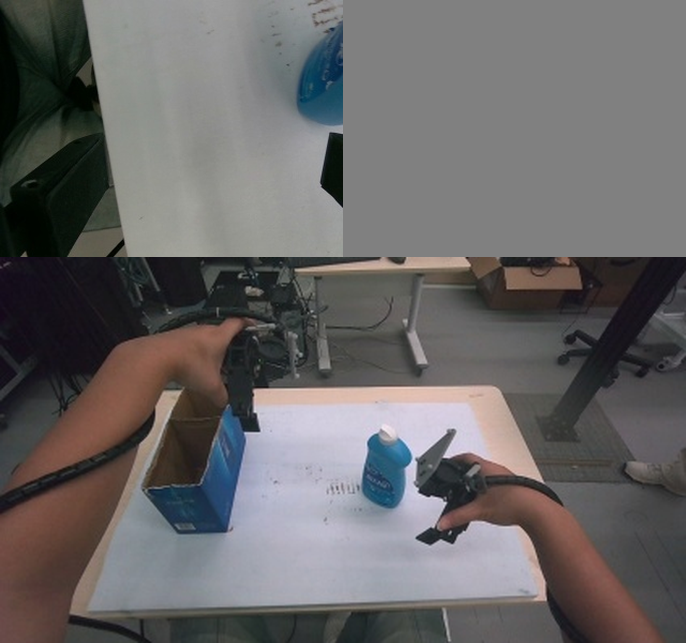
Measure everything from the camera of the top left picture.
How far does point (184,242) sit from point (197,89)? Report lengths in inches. 5.7 inches
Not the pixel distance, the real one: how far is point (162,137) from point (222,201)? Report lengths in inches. 3.2 inches
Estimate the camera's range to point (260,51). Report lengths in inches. 8.7 inches
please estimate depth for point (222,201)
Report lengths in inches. 8.3 inches
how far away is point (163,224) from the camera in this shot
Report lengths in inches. 8.5 inches
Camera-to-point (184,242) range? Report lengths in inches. 8.3 inches
